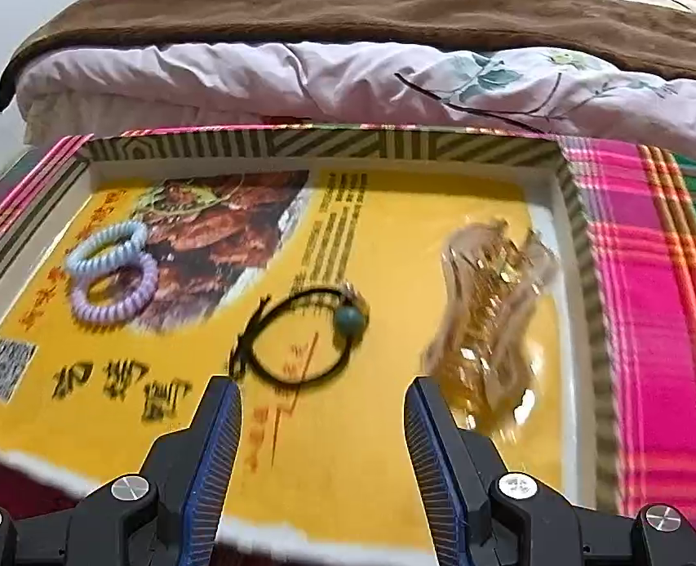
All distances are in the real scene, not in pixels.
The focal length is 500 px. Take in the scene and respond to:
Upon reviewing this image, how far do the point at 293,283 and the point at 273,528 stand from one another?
12.1 centimetres

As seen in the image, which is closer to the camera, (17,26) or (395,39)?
(395,39)

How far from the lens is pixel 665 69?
1.705 feet

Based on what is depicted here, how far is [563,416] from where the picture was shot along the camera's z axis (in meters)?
0.189

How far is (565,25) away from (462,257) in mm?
595

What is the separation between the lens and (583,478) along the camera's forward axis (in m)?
0.164

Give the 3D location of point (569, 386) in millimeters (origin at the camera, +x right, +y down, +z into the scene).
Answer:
(95, 45, 198)

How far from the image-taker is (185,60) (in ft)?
2.015

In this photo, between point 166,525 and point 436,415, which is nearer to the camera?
point 166,525

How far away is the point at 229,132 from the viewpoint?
304 mm

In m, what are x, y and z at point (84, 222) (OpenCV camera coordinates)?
(-0.181, -0.041, 0.310)

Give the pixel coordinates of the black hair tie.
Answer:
(303, 338)

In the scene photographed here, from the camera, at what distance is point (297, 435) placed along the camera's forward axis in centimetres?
19.5

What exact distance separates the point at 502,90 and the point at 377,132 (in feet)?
0.968

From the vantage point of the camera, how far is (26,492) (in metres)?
0.182

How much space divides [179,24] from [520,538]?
2.542ft

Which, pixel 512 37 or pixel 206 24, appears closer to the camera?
pixel 512 37

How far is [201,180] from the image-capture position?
328 millimetres
